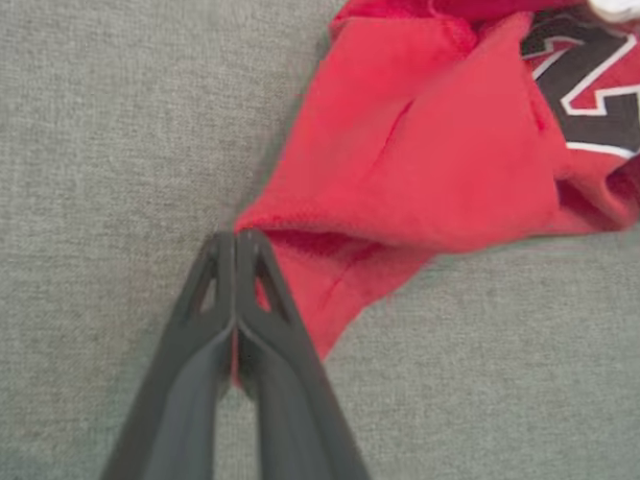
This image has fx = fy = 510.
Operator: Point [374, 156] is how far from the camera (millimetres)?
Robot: approximately 144 millimetres
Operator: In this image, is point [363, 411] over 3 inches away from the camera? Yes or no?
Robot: yes
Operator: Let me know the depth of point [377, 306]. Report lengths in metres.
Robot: approximately 0.174 metres
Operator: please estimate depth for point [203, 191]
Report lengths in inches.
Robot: approximately 6.0 inches
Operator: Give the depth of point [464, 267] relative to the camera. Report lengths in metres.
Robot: approximately 0.197 metres
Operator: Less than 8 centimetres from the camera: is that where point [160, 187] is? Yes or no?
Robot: no
